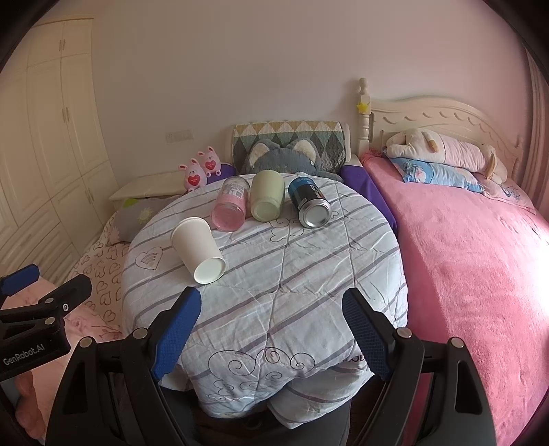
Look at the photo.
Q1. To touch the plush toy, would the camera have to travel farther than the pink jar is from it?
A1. yes

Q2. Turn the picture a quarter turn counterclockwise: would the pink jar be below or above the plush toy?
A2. below

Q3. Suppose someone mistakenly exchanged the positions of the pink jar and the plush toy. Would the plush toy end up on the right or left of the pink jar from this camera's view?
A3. left

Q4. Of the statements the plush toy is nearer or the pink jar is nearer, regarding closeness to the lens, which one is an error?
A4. the plush toy is nearer

